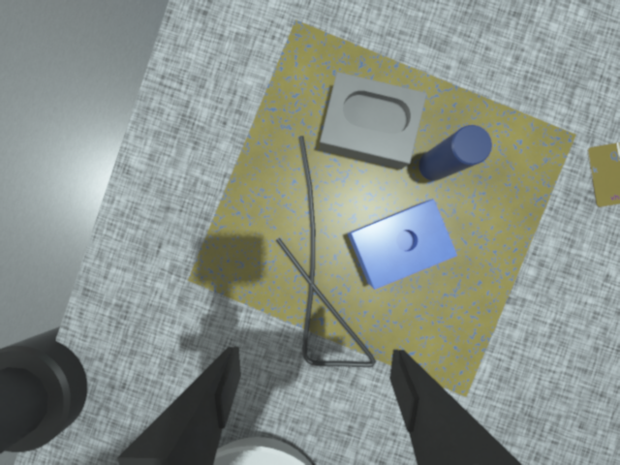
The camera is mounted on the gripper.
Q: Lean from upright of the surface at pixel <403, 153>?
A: 90 deg
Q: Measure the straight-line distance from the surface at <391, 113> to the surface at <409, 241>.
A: 11 centimetres
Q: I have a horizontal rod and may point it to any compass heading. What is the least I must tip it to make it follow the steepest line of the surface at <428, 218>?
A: 0 deg
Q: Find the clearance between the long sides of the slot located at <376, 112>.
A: 3 centimetres
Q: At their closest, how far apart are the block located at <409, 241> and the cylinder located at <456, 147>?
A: 2 centimetres
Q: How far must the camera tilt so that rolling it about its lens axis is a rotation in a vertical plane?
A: 89 deg
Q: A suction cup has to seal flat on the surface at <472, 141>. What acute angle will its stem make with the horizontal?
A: 90 deg
